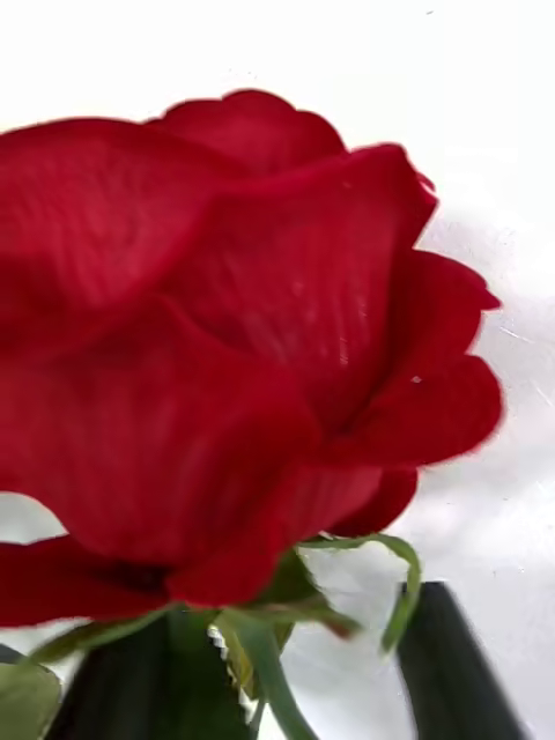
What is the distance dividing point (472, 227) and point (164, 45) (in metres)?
0.077

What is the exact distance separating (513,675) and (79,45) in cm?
18.6

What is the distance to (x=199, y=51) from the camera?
3.82 inches

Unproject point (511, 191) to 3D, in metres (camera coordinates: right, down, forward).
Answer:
(0.048, -0.036, 0.091)

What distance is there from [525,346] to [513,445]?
23 millimetres

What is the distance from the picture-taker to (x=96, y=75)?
10.3cm

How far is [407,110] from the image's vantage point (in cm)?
9.1

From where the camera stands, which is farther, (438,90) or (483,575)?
(483,575)

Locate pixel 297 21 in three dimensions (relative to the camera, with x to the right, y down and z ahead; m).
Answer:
(0.005, -0.072, 0.092)

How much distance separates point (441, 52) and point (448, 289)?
4.7 centimetres

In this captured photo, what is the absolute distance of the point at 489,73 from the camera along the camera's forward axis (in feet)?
0.284

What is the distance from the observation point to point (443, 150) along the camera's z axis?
0.092 metres

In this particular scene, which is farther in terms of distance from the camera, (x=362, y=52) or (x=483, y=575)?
(x=483, y=575)

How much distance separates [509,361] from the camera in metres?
0.099

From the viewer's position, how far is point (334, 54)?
0.301ft

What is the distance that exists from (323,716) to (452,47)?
0.172 m

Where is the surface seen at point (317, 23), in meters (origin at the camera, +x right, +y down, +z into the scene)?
(0.009, -0.071, 0.091)

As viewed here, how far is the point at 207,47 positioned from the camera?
96 mm

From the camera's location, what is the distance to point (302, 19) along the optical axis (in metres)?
0.091

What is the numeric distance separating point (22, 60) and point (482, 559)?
162mm
